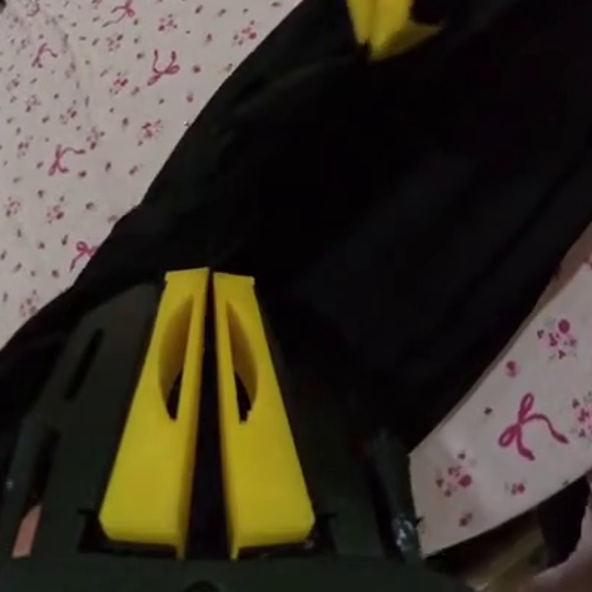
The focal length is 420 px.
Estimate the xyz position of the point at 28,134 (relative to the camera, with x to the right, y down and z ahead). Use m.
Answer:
(-0.267, -0.167, 0.346)

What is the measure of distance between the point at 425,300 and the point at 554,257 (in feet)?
0.28

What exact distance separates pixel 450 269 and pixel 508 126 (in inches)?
3.99

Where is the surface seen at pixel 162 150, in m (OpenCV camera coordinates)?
(-0.103, -0.115, 0.304)

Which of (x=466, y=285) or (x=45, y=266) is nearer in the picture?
(x=466, y=285)

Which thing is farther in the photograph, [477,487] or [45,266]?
[45,266]

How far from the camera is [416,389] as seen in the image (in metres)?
0.24

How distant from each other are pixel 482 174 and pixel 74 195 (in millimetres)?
314

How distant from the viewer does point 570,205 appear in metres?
0.23

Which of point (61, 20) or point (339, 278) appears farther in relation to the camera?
point (61, 20)

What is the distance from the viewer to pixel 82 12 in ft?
1.19

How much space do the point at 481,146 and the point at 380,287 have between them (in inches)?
4.30

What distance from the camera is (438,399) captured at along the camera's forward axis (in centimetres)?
23.4

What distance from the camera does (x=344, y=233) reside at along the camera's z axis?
0.827ft

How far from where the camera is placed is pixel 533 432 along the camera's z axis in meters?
0.23

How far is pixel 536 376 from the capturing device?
0.23m

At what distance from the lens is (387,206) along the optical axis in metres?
0.25

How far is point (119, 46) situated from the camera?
0.34m

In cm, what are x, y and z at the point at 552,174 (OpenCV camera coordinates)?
(16.3, -7.2, 23.2)

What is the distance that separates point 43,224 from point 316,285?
25.0 centimetres

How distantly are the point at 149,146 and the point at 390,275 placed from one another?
0.21 metres
